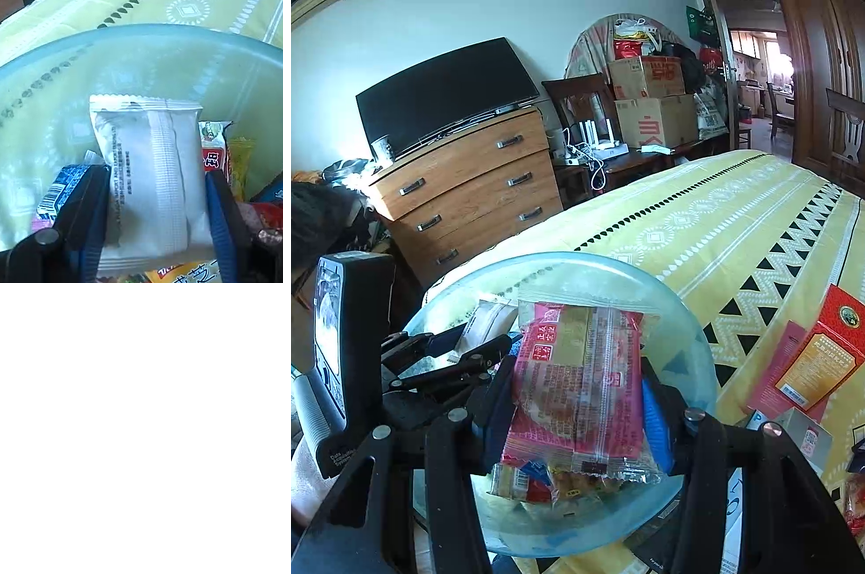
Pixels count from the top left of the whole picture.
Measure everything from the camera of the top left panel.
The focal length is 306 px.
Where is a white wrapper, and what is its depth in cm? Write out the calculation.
Pixel: (152, 172)
Endpoints: (110, 184), (204, 178)
Span in pixels = sqrt((204 - 110)^2 + (184 - 178)^2) = 94 px
Actual span ≈ 3.5 cm
Distance from the camera = focal length * actual span / span in pixels = 306 * 3.5 / 94 = 11.4 cm
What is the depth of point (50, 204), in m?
0.224
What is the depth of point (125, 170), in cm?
10.9
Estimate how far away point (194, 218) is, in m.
0.103
